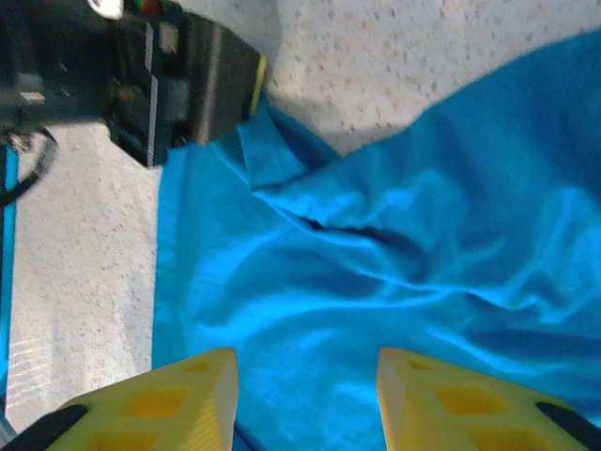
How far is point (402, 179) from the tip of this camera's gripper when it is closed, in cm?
10.3

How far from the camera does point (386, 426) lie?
0.279 feet

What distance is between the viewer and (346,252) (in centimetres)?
18.8

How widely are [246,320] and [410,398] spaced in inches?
7.27

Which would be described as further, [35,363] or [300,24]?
[35,363]

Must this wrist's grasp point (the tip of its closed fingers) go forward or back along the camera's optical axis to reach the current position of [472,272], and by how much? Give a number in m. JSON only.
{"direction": "forward", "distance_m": 0.062}

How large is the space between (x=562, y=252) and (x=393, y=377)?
10.7 centimetres

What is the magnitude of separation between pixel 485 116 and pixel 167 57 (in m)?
0.135

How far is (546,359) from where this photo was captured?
14.8cm

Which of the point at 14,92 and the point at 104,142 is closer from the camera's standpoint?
the point at 14,92

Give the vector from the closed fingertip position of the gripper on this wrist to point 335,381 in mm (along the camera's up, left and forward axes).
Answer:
(-51, -18, 113)

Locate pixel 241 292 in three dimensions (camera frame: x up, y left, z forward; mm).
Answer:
(-42, 40, 243)

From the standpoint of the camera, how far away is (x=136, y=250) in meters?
0.319

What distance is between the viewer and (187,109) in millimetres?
167

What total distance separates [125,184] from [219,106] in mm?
185

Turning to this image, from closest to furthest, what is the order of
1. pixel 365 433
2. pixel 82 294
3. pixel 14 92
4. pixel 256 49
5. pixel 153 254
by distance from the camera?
1. pixel 14 92
2. pixel 365 433
3. pixel 256 49
4. pixel 153 254
5. pixel 82 294

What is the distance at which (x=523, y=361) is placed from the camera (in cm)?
15.3

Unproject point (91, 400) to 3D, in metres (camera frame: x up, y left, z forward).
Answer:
(-0.031, 0.038, 0.065)

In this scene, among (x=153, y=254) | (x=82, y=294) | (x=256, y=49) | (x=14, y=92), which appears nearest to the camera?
(x=14, y=92)

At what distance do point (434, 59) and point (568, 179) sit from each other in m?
0.081

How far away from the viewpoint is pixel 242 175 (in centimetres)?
21.7

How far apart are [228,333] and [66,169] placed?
0.906ft

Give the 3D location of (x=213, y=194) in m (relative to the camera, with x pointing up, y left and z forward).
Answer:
(0.023, 0.060, 0.248)

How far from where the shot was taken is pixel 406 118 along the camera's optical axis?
18.3 centimetres

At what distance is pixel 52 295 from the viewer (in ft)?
1.368

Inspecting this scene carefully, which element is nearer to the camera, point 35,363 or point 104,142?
point 104,142

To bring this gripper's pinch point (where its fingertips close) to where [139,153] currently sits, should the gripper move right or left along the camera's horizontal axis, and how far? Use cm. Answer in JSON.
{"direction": "left", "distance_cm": 7.5}
